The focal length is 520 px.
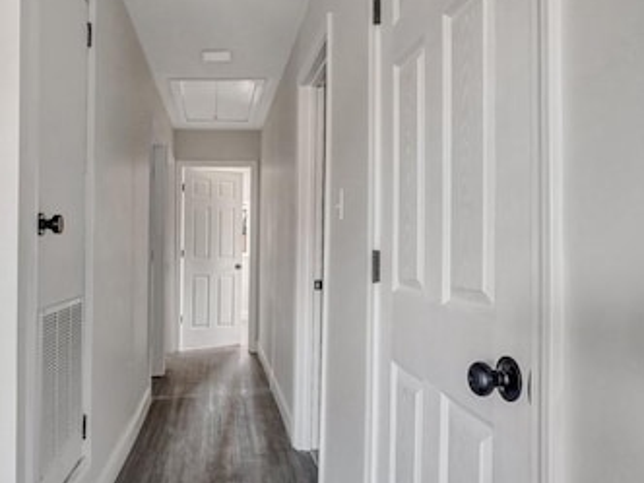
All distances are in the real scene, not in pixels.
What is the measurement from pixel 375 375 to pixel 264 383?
311 centimetres

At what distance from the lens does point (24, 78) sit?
127 cm

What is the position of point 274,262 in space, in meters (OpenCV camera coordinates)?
(-0.41, 0.17, 4.22)

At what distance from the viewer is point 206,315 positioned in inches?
227

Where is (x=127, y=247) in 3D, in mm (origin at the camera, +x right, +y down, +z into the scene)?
(-1077, 31, 2724)

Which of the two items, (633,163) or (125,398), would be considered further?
(125,398)

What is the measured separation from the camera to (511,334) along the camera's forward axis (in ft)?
3.00

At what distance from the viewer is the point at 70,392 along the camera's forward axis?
1704 millimetres

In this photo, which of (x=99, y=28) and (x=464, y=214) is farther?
(x=99, y=28)

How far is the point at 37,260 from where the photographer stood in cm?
138

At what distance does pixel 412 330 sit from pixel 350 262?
576mm

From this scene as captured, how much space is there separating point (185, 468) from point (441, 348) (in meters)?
1.96

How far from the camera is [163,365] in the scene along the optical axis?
177 inches

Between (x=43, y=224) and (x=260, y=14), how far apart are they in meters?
2.06

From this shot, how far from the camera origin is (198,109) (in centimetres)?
474

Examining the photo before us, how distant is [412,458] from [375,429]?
249mm

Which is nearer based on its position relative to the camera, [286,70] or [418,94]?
[418,94]

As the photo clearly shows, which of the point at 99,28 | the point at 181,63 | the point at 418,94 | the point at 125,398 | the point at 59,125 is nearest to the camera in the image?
the point at 418,94

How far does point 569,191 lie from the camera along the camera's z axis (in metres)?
0.81

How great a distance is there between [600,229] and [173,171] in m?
4.70

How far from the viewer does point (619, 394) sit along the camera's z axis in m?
0.73

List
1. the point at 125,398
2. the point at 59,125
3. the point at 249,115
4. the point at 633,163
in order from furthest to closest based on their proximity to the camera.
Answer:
the point at 249,115 → the point at 125,398 → the point at 59,125 → the point at 633,163

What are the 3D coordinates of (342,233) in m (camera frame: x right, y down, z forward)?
(0.06, -0.03, 1.99)
